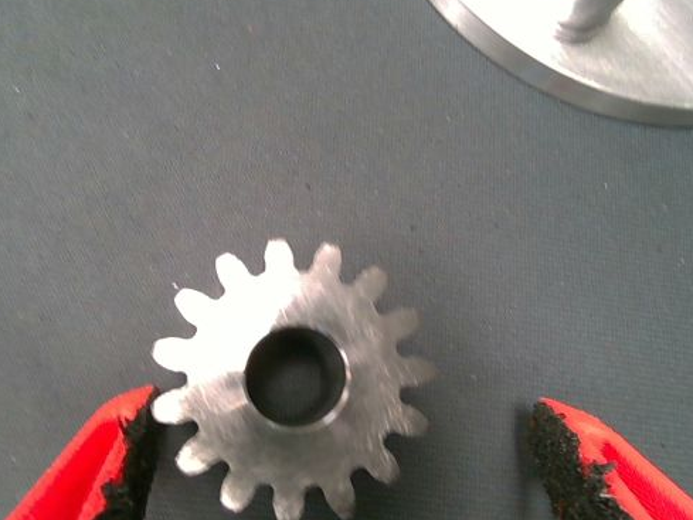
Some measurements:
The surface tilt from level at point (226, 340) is 1°.
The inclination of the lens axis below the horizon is 73°.
